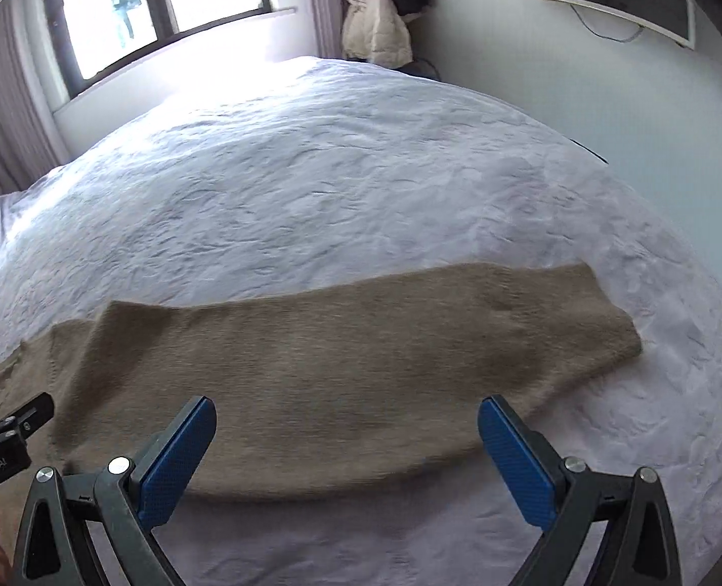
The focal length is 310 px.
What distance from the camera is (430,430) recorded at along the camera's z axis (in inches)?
5.21

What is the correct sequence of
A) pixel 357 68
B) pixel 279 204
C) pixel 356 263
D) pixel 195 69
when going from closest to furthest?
pixel 356 263, pixel 279 204, pixel 357 68, pixel 195 69

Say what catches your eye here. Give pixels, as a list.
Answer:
- wall screen (607, 0)

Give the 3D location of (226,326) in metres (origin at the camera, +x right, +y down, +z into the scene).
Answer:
(-0.087, 0.021, 0.188)

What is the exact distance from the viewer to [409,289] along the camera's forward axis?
189mm

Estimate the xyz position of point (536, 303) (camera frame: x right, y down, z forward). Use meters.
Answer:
(0.105, 0.005, 0.166)

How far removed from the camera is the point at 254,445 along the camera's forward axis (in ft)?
0.449

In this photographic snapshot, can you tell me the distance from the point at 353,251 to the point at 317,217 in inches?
2.28

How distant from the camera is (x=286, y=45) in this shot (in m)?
1.324

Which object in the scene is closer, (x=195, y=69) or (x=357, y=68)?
(x=357, y=68)

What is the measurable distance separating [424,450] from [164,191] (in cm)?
42.6

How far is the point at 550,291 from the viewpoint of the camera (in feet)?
0.560

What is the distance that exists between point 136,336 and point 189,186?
0.787ft

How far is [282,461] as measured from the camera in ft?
0.426

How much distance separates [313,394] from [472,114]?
0.402 metres

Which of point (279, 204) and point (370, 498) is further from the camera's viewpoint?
point (279, 204)

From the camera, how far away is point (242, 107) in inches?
23.34

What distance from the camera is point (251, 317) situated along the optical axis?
19.1 cm
